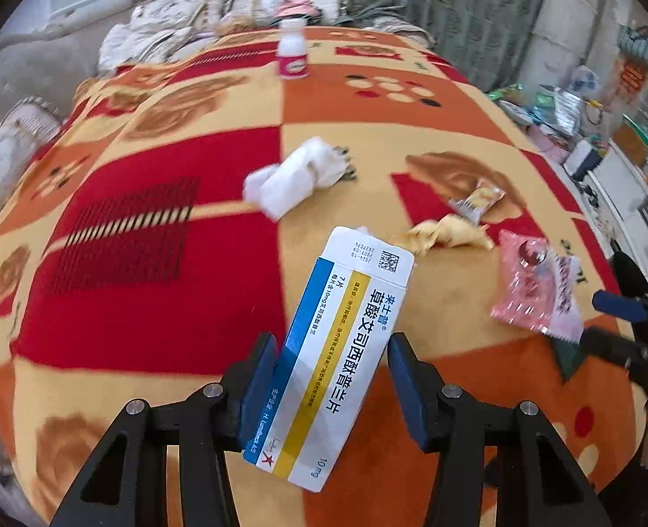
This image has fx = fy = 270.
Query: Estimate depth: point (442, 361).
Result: 6.0 inches
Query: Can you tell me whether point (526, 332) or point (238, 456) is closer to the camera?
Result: Point (238, 456)
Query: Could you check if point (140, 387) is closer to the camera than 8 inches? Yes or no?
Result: Yes
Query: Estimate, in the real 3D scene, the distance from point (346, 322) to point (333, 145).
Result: 8.3 inches
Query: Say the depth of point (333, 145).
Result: 10.3 inches
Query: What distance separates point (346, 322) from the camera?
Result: 4.3 inches
